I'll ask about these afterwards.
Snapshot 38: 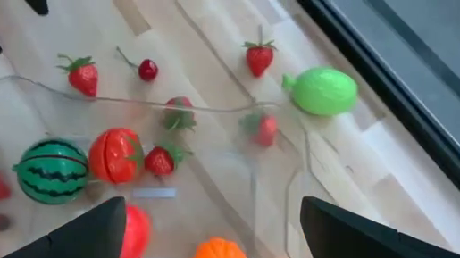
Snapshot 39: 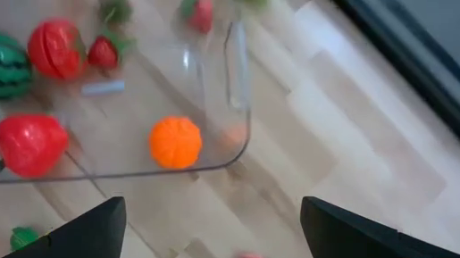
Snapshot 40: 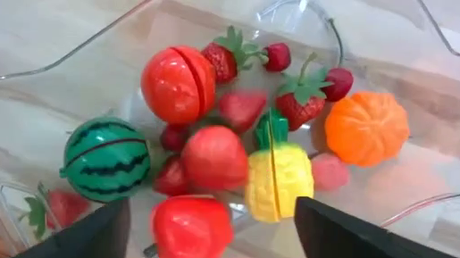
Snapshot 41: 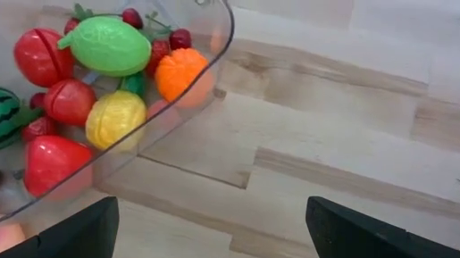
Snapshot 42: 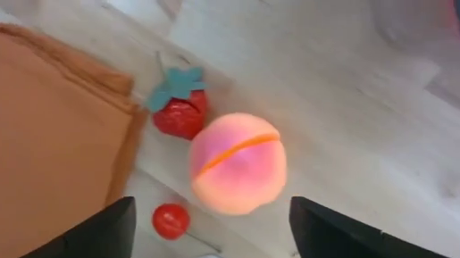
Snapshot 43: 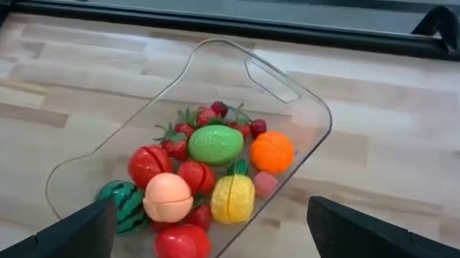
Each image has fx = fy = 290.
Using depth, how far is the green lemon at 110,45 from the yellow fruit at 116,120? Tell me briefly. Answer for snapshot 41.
approx 6.2 cm

